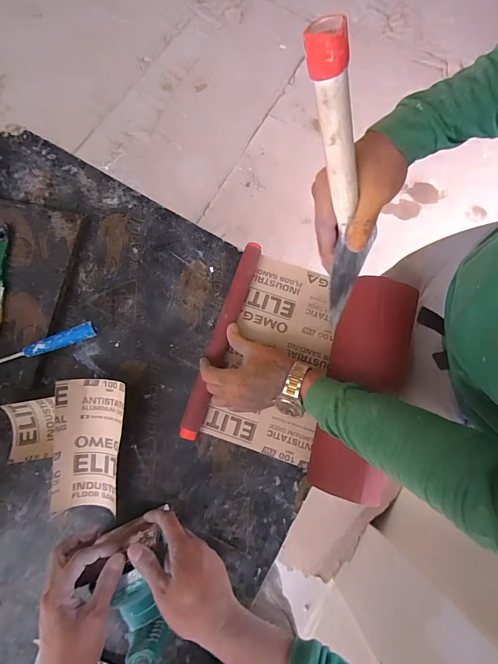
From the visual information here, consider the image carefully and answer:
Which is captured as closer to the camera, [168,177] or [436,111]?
[436,111]

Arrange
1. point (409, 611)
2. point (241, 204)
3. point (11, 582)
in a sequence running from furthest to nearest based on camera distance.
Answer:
point (241, 204), point (409, 611), point (11, 582)

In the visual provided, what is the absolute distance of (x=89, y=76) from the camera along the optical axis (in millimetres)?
1536

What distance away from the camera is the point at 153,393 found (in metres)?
0.544

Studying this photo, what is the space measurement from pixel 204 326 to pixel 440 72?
185.4 cm

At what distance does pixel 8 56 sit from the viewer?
1.527m

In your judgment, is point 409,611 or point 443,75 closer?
point 409,611

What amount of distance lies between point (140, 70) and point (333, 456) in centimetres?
189.4

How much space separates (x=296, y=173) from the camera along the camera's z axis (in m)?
1.475

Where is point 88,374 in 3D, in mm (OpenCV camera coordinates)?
(-255, 67, 538)

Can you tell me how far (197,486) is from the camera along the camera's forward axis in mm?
525

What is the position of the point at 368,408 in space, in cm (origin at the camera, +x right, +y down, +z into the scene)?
(14.1, 9.0, 41.6)

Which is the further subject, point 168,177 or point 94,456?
point 168,177

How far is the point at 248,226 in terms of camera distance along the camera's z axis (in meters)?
1.467

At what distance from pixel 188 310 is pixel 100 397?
189 millimetres

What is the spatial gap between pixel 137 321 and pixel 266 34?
1810 mm

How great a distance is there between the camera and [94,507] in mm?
512

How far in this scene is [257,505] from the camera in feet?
1.728

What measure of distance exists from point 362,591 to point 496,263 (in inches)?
43.45

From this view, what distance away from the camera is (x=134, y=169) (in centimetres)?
146.3

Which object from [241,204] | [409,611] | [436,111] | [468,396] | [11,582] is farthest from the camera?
[241,204]

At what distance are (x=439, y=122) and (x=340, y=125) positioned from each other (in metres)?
0.125

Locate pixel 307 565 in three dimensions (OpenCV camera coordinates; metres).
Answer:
(0.207, 0.841, 1.275)
